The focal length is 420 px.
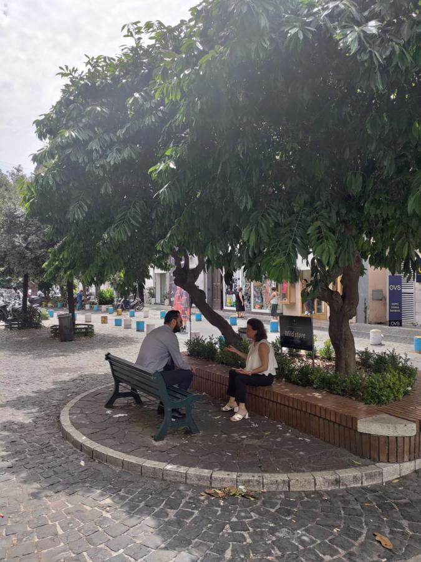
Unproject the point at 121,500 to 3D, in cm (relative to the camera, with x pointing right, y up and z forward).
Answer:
(-76, -189, 362)

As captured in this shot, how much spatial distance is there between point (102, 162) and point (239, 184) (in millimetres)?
2685

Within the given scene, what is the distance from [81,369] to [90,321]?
12.2m

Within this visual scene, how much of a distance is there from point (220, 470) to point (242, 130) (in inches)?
130

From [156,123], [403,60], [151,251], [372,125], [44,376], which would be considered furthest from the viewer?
[44,376]

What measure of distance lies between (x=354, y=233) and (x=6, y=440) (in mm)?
4820

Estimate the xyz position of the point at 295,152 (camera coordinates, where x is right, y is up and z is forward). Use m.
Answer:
(0.91, 1.38, 4.52)

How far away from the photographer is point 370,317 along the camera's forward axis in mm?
19453

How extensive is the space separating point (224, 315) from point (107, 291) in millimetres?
12486

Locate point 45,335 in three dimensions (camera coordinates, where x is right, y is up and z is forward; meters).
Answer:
(-6.65, -2.17, 16.92)

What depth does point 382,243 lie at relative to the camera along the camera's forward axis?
16.4 ft

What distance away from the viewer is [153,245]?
758 cm

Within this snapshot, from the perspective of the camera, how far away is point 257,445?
15.2 feet

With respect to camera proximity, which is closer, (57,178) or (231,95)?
(231,95)

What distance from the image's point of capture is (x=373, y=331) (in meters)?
13.4

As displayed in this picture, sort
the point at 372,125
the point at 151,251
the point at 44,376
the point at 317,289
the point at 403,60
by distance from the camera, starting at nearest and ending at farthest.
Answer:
the point at 403,60, the point at 372,125, the point at 317,289, the point at 151,251, the point at 44,376

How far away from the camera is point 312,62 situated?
3916 millimetres

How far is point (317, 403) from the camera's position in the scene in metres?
4.81

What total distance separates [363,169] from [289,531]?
3501 millimetres

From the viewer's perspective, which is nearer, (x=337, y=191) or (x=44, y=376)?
(x=337, y=191)

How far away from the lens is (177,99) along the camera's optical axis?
4.05m

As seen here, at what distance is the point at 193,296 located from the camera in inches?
335

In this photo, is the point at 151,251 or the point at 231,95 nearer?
the point at 231,95
